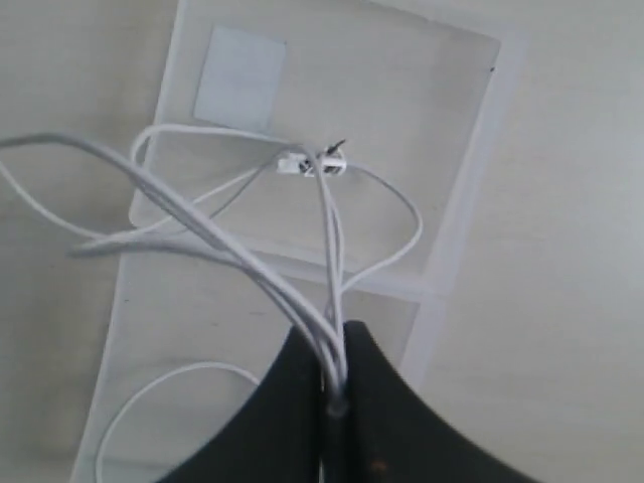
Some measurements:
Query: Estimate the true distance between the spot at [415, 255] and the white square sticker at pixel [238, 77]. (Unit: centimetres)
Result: My estimate is 9.2cm.
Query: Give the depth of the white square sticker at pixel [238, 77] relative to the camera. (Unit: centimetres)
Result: The depth is 17.3cm.
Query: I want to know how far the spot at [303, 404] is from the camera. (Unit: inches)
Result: Estimated at 3.2in.
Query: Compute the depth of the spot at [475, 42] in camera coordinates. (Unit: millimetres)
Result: Estimated at 180mm.
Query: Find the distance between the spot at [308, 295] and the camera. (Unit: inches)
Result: About 7.4in from the camera.
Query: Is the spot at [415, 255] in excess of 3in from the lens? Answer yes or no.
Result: Yes.
